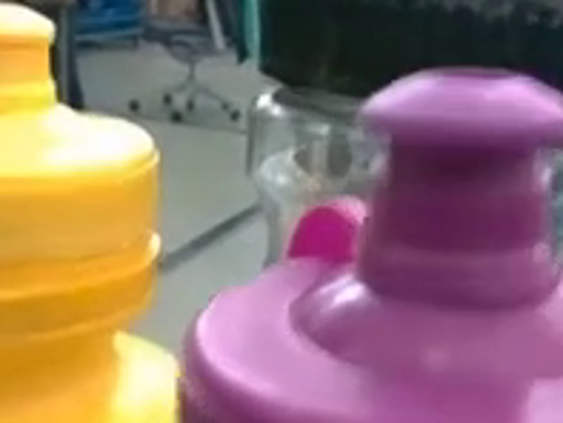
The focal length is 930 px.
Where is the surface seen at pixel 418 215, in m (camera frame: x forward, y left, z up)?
(0.070, -0.010, 0.000)

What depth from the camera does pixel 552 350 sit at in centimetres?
6.8

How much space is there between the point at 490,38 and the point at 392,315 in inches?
3.83

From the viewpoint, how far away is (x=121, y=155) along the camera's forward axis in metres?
0.145

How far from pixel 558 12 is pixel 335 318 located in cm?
10.4

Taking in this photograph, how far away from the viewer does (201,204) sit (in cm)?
381.1

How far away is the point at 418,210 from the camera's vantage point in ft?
0.229

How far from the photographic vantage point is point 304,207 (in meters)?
0.171

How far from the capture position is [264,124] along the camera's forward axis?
0.595 feet

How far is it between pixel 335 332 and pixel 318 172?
9.7 centimetres

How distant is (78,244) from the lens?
0.141 meters

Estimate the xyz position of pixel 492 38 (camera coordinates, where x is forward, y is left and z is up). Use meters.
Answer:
(0.156, -0.035, 0.028)

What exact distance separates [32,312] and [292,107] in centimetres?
6.2

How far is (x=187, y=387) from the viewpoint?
7.2 centimetres

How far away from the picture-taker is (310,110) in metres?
0.171

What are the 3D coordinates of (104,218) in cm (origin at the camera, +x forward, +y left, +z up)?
(14.3, 2.6, -0.1)

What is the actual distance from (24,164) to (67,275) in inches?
0.69
